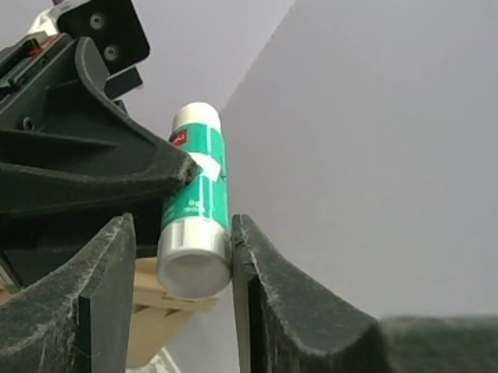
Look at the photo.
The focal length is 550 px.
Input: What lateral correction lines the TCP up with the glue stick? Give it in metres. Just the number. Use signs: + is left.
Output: -0.004
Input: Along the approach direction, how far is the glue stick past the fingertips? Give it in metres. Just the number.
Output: 0.013
